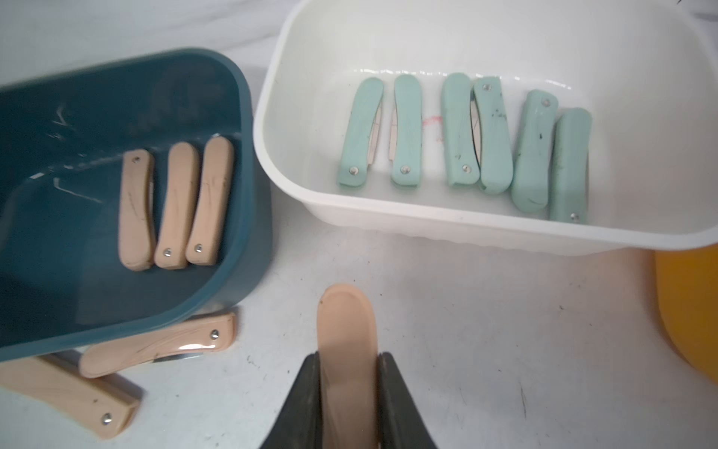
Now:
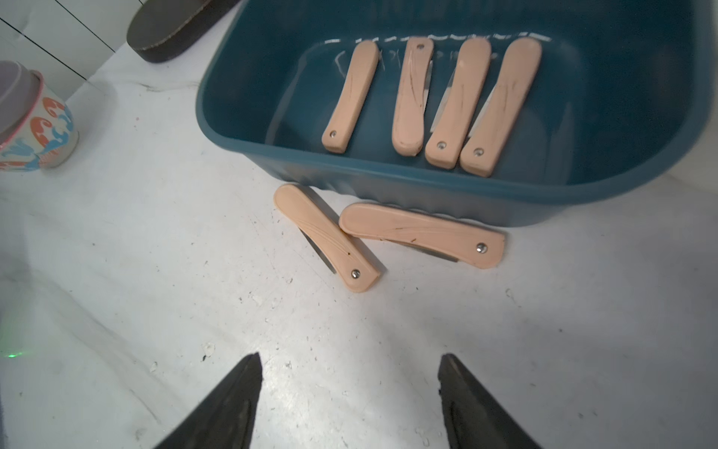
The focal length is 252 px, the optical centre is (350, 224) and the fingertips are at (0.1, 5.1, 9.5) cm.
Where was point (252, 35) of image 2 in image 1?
out of view
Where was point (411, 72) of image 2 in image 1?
[128, 188]
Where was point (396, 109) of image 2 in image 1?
[119, 229]
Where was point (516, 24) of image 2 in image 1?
[208, 126]
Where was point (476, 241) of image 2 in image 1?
[209, 330]
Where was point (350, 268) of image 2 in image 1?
[100, 416]
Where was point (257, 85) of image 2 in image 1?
out of view
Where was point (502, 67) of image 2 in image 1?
[203, 166]
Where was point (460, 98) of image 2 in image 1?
[175, 202]
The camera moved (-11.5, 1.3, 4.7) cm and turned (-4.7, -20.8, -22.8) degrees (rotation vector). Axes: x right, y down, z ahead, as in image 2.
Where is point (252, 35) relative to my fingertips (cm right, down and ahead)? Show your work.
Match in image 1: out of view, so can't triangulate
Depth ≈ 19.1 cm
Right of the camera ≈ -7.4 cm
Down from the camera ≈ -13.4 cm
Offset = (right, down, depth) − fingertips = (-7.4, -13.4, 19.1) − (0.1, 5.1, 9.5) = (-7.5, -18.5, 9.6) cm
Would closing now pinch that exact spot? no
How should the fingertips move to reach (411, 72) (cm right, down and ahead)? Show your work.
Match in image 1: (128, 188)
Lens distortion: small
Corrected for the turn = (128, 188) rotated by (4.7, 20.8, 22.8) degrees = (278, 122)
Parallax in x = 278 − 411 = -133 px
Pixels from centre = 278 − 350 = -72 px
Depth = (focal length × move right − pixels from centre × move ahead) ÷ parallax = (252 × (-11.5) − (-72) × 4.7) ÷ (-133) = (-2898 − (-338.4)) ÷ (-133) = -2559.6 ÷ (-133) = 19.2 cm
Right of the camera ≈ 4.7 cm
Down from the camera ≈ -10.8 cm
Offset = (right, down, depth) − fingertips = (4.7, -10.8, 19.2) − (0.1, 5.1, 9.5) = (4.6, -15.9, 9.7) cm
Would closing now pinch that exact spot? no
